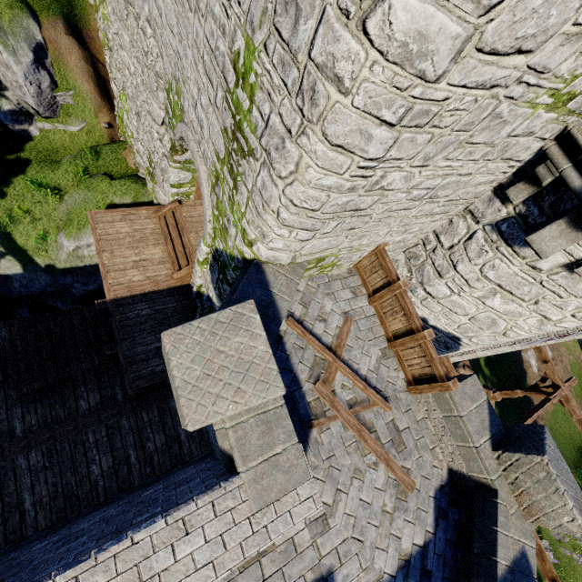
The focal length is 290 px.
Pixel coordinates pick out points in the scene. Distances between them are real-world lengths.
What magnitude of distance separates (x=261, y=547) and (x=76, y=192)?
1231 centimetres

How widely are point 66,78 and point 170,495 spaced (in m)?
13.5

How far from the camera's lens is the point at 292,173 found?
12.3 feet

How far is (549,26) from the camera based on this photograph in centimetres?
247

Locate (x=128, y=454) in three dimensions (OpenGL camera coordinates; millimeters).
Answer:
(-5177, -5206, -9281)

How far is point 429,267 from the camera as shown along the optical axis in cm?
756

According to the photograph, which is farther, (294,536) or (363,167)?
(294,536)

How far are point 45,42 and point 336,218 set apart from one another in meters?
12.3

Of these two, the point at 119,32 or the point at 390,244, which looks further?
the point at 119,32

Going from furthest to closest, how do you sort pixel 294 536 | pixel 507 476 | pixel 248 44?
pixel 507 476
pixel 294 536
pixel 248 44

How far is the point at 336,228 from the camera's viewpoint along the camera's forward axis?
489 cm

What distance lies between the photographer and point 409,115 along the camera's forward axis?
2.89m

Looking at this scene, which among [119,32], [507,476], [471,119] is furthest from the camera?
[119,32]

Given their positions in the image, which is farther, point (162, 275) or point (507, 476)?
point (162, 275)

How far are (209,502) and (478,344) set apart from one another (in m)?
8.40

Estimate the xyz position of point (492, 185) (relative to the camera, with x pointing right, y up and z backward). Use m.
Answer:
(3.99, 2.08, -5.77)

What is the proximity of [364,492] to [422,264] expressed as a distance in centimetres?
548

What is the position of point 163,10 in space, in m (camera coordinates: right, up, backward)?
(-3.00, 6.59, -6.84)

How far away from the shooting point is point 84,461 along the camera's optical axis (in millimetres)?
8828

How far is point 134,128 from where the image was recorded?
10.7 meters

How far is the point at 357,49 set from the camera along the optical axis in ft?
8.13

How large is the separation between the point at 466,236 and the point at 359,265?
8.09ft

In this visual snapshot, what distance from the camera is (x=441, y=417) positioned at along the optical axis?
6.41 metres
